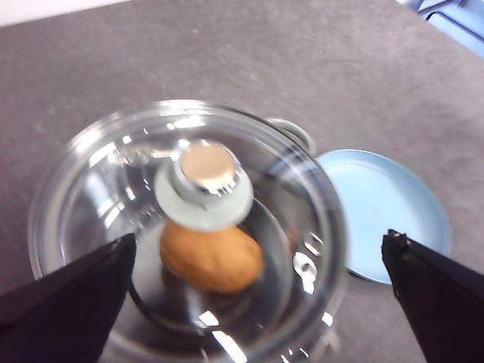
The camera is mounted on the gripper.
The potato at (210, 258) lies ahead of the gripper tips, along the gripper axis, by 14.9 cm.
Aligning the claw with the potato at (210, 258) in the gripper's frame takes 4.2 cm left and 10.7 cm down.
